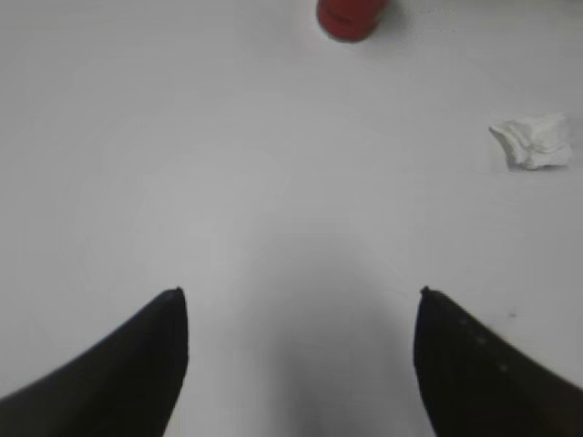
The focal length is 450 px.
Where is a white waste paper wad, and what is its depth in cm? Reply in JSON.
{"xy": [535, 140], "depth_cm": 35.4}
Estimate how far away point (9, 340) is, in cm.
31.3
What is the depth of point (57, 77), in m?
0.350
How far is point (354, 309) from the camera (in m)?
0.327
